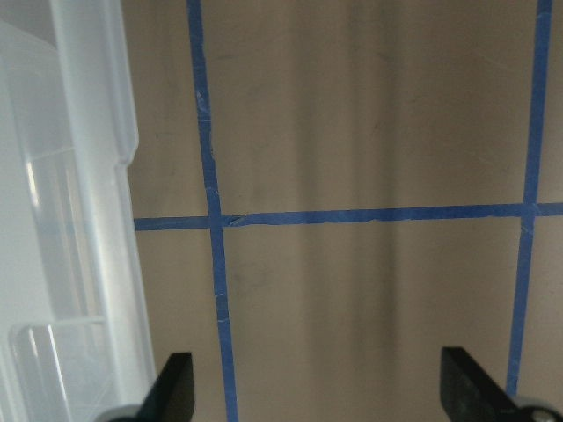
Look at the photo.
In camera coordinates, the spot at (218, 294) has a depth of 13.1 inches.
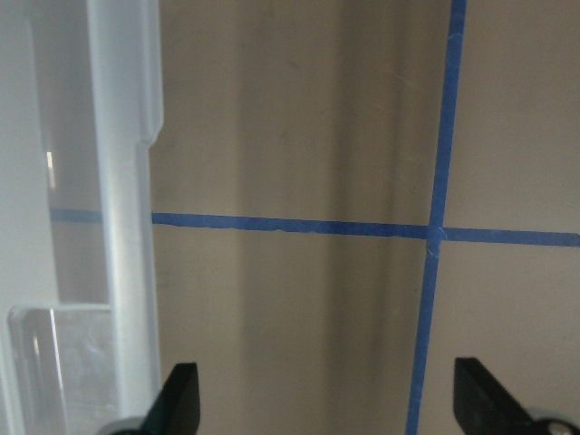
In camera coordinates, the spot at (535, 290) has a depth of 12.5 inches.
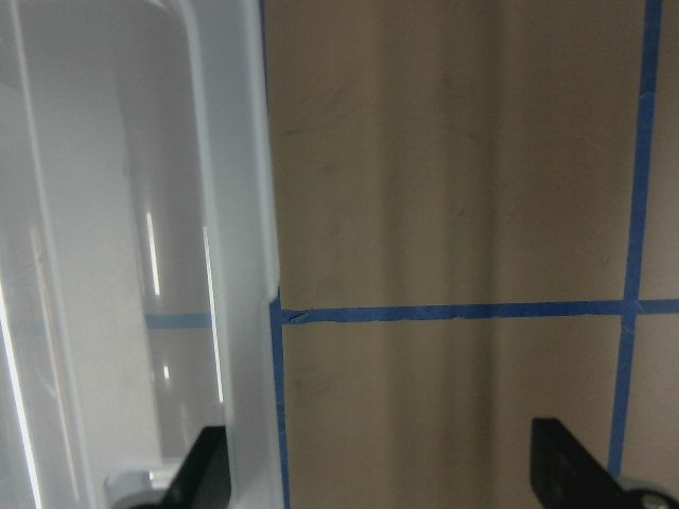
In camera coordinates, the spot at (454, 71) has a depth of 11.8 inches.
